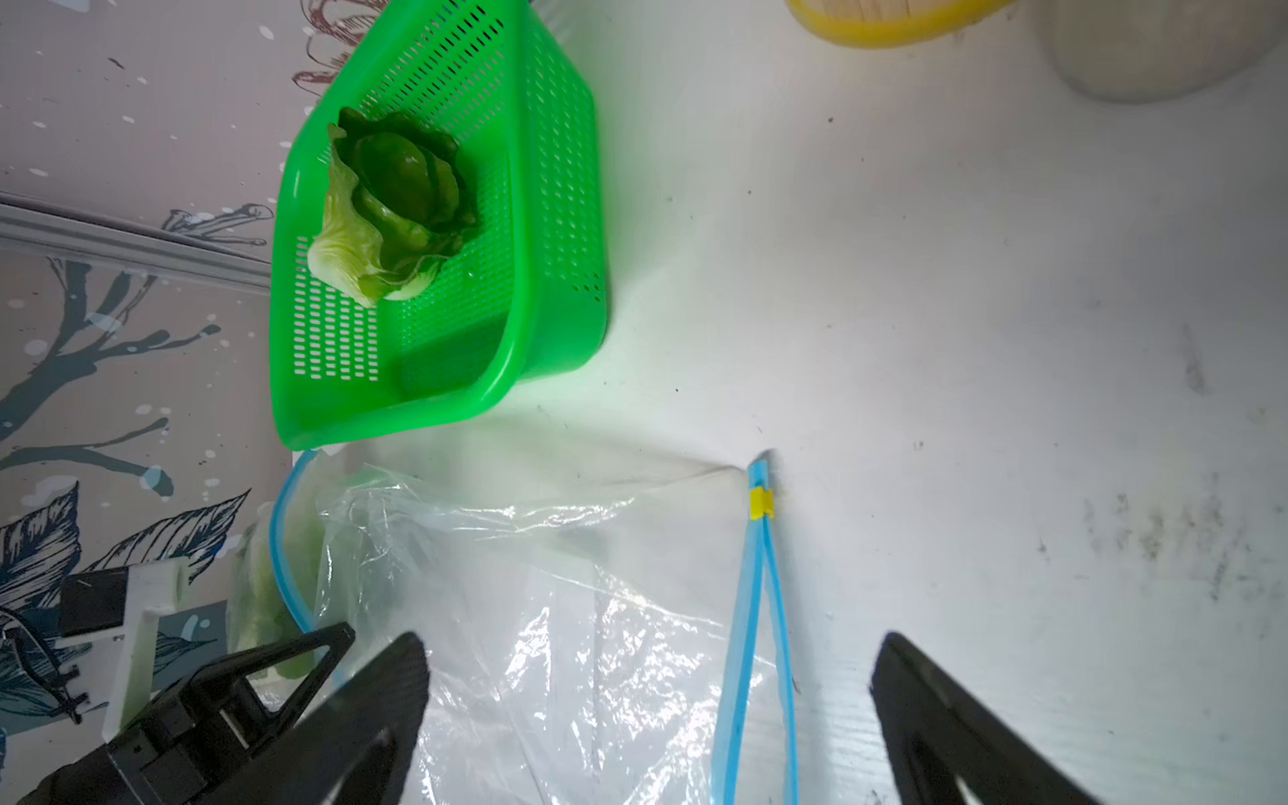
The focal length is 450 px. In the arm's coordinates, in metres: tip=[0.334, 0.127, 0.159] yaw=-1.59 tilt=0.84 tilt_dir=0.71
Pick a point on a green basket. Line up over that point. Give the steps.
Green basket: pixel (467, 65)
Spot straight below the gripper: (836, 550)
Gap right in the picture ≈ -0.221 m
Gap up in the picture ≈ 0.301 m
Picture right, in the arm's axes = (cos(yaw), sin(yaw)) = (cos(-1.59), sin(-1.59)) = (-0.019, -1.000)
Picture up, in the arm's axes = (-sin(yaw), cos(yaw)) = (1.000, -0.019)
Move = gap right × picture right + gap up × picture up = -0.221 × (-0.019, -1.000) + 0.301 × (1.000, -0.019) = (0.305, 0.215) m
Goal = tip + move = (0.334, 0.127) + (0.305, 0.215) = (0.639, 0.342) m
Distance to move = √(0.305² + 0.215²) = 0.373 m
Lined up already (within 0.02 m)? 0.373 ≥ 0.02, so no
